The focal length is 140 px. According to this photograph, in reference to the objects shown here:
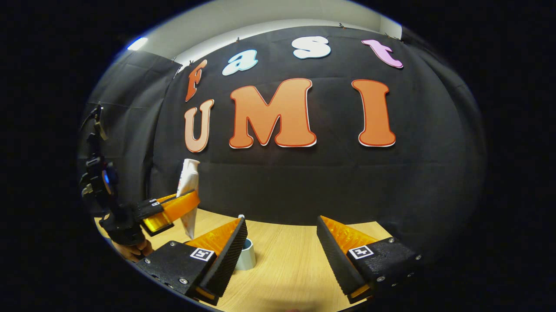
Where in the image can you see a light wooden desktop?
(286, 260)

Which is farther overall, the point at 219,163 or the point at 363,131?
the point at 219,163

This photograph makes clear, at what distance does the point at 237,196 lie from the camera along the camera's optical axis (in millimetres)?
632

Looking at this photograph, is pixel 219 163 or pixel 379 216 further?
pixel 219 163

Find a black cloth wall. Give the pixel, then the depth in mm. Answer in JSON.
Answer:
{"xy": [304, 186], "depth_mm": 530}

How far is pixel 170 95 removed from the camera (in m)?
0.72

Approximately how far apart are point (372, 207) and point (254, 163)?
52.7cm

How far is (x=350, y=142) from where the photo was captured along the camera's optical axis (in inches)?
17.69

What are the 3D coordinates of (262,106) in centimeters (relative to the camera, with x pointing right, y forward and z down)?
(-5.1, 52.6, -29.1)

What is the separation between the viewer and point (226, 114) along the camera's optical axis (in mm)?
592

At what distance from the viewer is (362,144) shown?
0.44m

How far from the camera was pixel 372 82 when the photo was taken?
362mm

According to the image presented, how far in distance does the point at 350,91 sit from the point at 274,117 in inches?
12.65

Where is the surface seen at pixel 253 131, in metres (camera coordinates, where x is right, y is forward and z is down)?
(-0.086, 0.557, -0.174)

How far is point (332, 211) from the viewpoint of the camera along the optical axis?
51.0cm

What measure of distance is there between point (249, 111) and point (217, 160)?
0.978ft

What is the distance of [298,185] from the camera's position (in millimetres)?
535

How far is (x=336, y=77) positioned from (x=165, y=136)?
3.591ft

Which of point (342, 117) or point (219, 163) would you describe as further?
point (219, 163)
